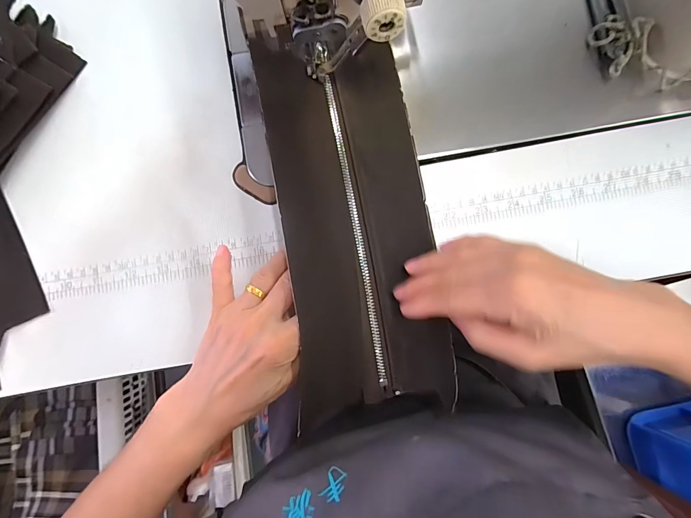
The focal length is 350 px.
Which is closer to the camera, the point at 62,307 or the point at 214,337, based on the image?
the point at 214,337

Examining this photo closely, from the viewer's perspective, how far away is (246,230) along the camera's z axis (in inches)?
10.74

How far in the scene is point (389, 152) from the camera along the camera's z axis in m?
0.272

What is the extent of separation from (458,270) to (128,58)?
316 mm

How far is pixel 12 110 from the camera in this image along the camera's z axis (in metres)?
0.263

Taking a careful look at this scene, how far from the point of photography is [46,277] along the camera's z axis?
10.62 inches

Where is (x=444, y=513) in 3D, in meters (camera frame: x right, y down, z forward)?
(0.047, 0.122, 0.166)

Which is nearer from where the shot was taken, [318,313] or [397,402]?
[318,313]

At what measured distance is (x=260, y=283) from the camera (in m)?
0.245

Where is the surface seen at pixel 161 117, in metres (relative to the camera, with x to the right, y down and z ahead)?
(-0.150, -0.116, 0.283)

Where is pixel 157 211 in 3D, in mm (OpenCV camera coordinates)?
(-149, -38, 274)

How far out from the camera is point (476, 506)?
16.2cm

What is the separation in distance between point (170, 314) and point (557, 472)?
27.3 centimetres

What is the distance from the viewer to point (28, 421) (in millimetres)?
457

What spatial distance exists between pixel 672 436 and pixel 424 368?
42.9 centimetres

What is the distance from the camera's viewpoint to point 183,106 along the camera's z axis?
0.284 meters

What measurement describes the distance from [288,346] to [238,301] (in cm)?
4.9

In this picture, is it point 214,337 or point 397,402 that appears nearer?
point 214,337

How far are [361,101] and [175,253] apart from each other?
0.621ft

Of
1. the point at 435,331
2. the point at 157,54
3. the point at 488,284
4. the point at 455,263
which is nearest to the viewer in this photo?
the point at 488,284

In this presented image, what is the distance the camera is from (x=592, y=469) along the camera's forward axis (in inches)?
7.69

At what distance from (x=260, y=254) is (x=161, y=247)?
7.8 cm

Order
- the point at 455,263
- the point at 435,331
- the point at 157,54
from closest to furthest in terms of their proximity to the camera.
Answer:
the point at 455,263 → the point at 435,331 → the point at 157,54
